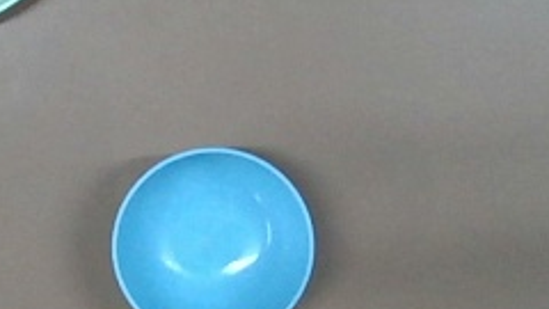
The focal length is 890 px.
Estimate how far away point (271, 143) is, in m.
0.64
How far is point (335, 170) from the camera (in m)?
0.64
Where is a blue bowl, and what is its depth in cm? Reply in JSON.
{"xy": [216, 230], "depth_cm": 64.0}
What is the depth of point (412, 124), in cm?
63.2
